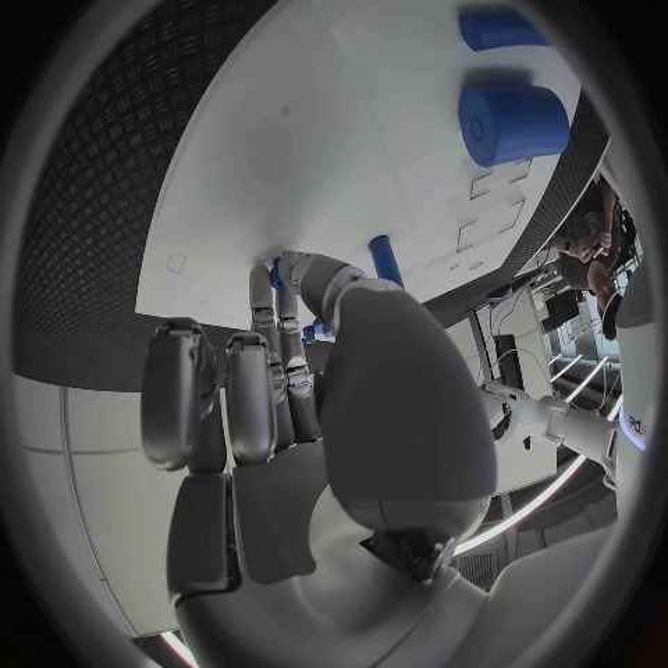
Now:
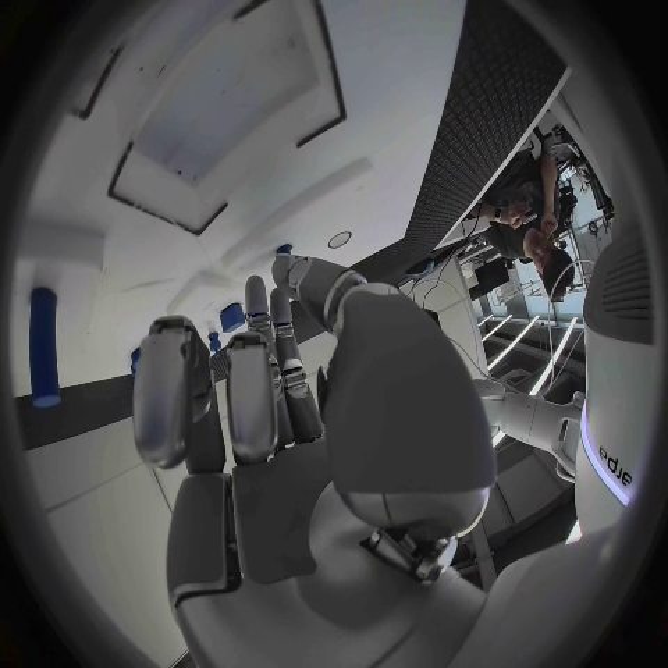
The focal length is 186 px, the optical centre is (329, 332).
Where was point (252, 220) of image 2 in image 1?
[454, 248]
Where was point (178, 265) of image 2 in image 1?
[414, 260]
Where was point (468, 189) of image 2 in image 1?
[542, 235]
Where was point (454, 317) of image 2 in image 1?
[528, 346]
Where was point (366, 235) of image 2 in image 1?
[484, 264]
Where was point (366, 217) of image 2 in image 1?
[489, 254]
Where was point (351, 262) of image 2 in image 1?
[467, 280]
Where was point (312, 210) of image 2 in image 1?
[475, 249]
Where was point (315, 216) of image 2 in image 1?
[474, 251]
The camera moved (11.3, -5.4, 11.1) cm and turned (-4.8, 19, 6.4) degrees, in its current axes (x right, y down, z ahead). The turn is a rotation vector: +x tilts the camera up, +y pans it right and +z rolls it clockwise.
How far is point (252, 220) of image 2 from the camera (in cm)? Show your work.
Same point in image 1: (454, 248)
Lens distortion: too large to triangulate
Depth ≈ 9.4 cm
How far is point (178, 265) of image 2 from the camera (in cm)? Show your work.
Same point in image 1: (414, 260)
Lens distortion: too large to triangulate
Depth ≈ 9.0 cm
